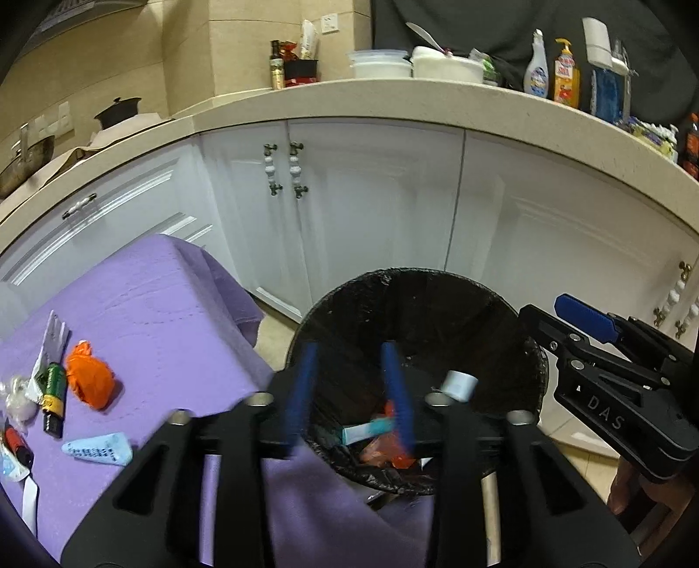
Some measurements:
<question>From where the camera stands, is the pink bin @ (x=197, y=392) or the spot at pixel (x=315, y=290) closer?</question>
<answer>not found</answer>
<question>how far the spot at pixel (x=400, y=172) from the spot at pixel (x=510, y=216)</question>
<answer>about 0.183 meters</answer>
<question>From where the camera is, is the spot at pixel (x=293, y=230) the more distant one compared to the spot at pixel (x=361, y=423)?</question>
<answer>yes</answer>
